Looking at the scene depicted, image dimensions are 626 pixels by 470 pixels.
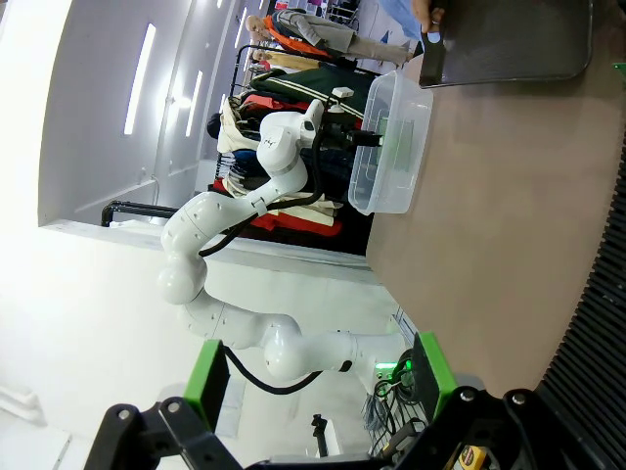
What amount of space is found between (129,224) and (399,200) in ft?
6.56

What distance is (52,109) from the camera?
160.7 cm

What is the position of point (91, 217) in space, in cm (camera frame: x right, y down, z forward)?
(-182.7, -20.4, 249.8)

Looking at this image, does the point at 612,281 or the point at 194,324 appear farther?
the point at 194,324

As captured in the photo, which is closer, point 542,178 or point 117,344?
point 542,178

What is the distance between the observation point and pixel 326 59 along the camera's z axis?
3.18 m

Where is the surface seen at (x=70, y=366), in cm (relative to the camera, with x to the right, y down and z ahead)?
(-177.2, 90.3, 203.0)

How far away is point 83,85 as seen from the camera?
189.6cm

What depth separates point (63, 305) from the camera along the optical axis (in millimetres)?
1890

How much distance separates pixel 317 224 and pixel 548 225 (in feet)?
5.92

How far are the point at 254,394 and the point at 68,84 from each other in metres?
2.40

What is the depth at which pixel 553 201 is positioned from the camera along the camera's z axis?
1.150 ft

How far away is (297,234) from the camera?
2.34 metres

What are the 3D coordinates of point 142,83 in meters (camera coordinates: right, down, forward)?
(-1.689, -1.565, 2.948)

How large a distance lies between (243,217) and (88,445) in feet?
9.53

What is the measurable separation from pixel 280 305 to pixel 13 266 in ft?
6.18

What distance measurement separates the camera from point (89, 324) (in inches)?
76.67

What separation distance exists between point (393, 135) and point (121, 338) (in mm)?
2091

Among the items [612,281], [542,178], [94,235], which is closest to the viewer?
[612,281]

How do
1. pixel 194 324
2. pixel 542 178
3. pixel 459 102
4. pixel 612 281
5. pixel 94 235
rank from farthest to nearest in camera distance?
pixel 94 235, pixel 194 324, pixel 459 102, pixel 542 178, pixel 612 281

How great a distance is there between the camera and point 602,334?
0.24 metres

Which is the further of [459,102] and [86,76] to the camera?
[86,76]

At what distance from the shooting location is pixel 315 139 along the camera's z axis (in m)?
0.79
